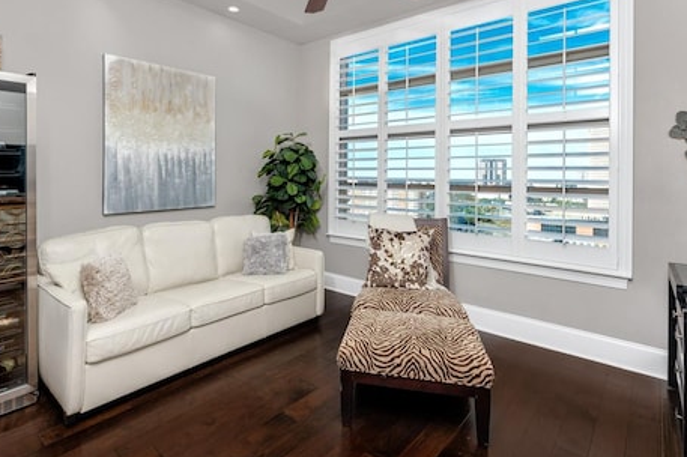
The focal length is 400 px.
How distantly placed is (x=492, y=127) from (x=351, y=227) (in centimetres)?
185

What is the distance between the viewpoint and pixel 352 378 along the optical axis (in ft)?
7.62

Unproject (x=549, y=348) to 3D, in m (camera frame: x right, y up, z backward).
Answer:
(1.66, -0.97, -3.45)

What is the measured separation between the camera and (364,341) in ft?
7.67

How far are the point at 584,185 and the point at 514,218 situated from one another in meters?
0.56

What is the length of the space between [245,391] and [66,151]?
2285 mm

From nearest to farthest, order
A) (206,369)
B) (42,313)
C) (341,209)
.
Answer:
1. (42,313)
2. (206,369)
3. (341,209)

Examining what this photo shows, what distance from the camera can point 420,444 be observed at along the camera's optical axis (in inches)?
86.3

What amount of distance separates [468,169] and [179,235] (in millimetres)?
2643

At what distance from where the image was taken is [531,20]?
3.37m

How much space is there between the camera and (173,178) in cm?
369

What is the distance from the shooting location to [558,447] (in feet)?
7.29

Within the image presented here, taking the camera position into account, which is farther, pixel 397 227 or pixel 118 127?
pixel 397 227

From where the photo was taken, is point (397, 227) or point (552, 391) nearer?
point (552, 391)

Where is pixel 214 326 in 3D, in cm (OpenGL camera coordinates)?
(-97, -73, -293)

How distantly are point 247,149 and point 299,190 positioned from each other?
2.47 ft

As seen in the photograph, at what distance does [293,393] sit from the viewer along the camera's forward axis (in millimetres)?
2649

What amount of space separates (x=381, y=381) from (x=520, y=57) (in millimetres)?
2829

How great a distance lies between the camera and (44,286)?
2455 millimetres

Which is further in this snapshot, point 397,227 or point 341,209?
point 341,209

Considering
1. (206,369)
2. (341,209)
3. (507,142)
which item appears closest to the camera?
(206,369)

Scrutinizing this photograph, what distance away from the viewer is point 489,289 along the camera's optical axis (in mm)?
3762

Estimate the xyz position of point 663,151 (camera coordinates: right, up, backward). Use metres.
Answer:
(2.22, 0.55, -2.97)
